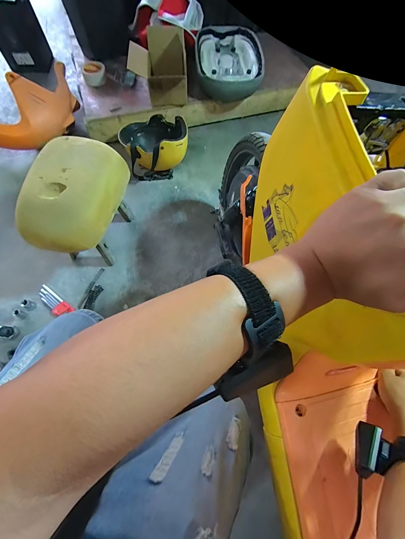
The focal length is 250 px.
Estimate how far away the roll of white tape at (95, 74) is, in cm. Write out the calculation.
Edge pixels: (93, 61), (93, 88)
Actual span ≈ 11.3 cm
Apparent span = 88 - 61 = 27 px
Depth = focal length × actual span / apparent span = 250 × 11.3 / 27 = 104.6 cm
